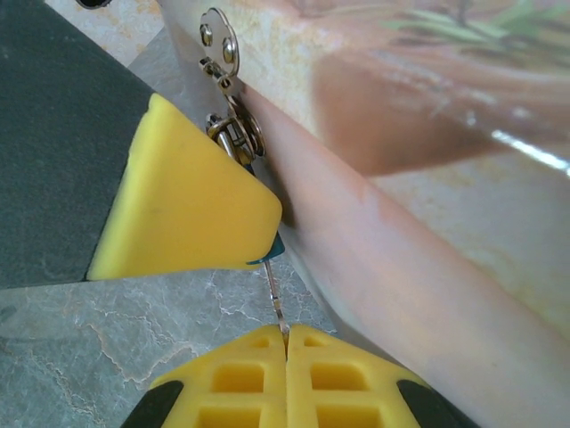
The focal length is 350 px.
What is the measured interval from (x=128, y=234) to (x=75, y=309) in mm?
311

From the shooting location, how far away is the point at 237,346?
0.078 meters

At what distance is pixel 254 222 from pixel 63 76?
4.5 cm

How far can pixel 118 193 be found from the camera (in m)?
0.061

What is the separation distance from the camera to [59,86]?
60 millimetres

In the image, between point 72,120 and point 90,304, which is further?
point 90,304

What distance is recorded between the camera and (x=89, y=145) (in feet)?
0.199

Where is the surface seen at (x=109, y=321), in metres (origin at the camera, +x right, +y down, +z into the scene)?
(-0.144, 0.089, 0.278)

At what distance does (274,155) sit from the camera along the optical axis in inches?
3.64

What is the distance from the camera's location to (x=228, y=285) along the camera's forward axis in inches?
9.22

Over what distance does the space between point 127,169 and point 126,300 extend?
254 mm

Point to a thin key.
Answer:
(274,294)

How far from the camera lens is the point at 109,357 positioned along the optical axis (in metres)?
0.258

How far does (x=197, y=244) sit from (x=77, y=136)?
0.029 m

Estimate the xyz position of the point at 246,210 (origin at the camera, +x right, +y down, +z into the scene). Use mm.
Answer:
(-9, 0, 78)

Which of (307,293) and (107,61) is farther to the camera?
(307,293)

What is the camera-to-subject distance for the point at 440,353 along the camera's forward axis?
0.060m

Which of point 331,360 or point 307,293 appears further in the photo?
point 307,293
